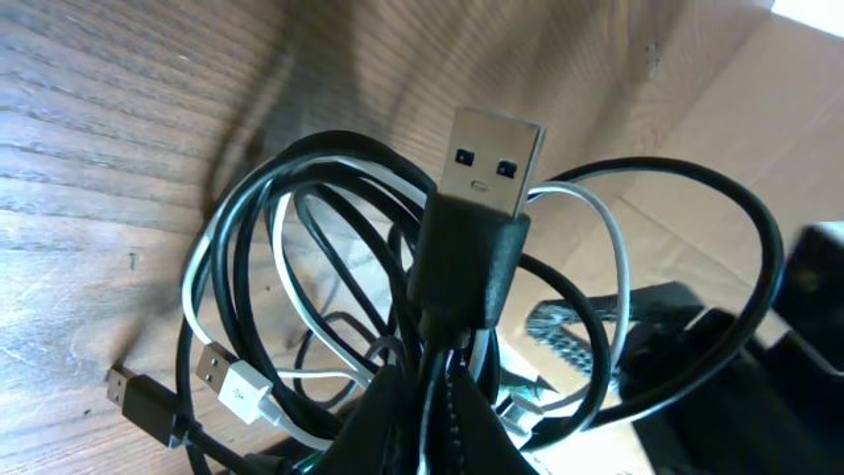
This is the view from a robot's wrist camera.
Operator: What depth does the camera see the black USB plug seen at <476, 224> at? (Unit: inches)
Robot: 3.6 in.
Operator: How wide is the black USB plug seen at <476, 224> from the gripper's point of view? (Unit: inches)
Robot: 0.9 in.
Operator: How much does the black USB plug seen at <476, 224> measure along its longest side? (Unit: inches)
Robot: 2.0 in.
